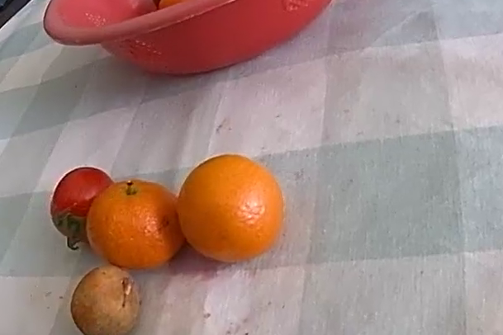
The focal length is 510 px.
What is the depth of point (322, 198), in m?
0.181
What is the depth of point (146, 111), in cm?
26.3
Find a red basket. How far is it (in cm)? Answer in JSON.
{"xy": [254, 11], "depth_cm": 20.4}
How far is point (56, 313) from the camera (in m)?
0.209
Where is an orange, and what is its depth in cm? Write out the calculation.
Pixel: (231, 201)
Edges: (231, 154), (231, 261)
Size in pixels = 261 - 154 = 107 px
Physical size: about 3.6 cm
Distance from the camera = focal length * physical size / size in pixels = 510 * 3.6 / 107 = 17.2 cm
